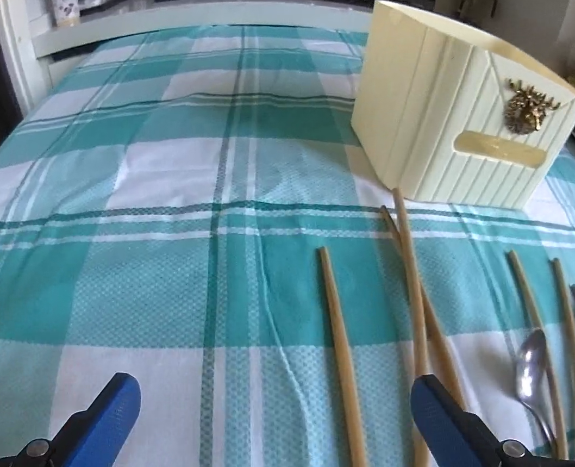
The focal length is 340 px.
<question>From where the camera stands, is the point at (261, 313) or the point at (45, 212) closer?</question>
<answer>The point at (261, 313) is closer to the camera.</answer>
<question>is the point at (133, 248) nearer to camera compared to the point at (424, 344)</question>
<answer>No.</answer>
<question>What's the depth of the point at (198, 415) in this frame (centimeters)?</question>
<answer>12.4 cm or so.</answer>
<question>What depth does the camera see the point at (417, 321) at (centimeters)?</question>
<answer>Looks like 16.1 cm.</answer>
<question>Would the point at (195, 319) be more than 28 cm from the camera in this shot?</question>
<answer>No.</answer>
<question>What's the length of the vector from the point at (261, 313) to the point at (195, 319) (centimeters)?</question>
<answer>About 3.3 cm apart.</answer>
<question>Estimate the true distance between the point at (133, 248) and the point at (198, 415). (Unit: centimeters)</question>
<answer>10.4 cm or so.</answer>
